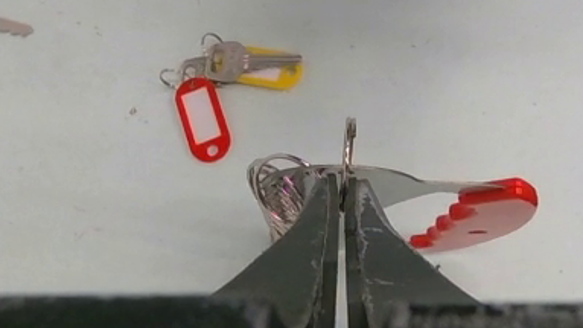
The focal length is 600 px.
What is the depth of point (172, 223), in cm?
29.9
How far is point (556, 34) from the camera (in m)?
0.315
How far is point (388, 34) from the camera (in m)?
0.325
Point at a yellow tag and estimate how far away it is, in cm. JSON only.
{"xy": [285, 77], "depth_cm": 32.0}
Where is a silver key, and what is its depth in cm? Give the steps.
Pixel: (230, 60)
Edges: (209, 62), (300, 62)
Span in the image = 300 − 209 = 91 px
Real span ≈ 5.0 cm
Distance = focal length × real span / span in the image = 600 × 5.0 / 91 = 33.0 cm
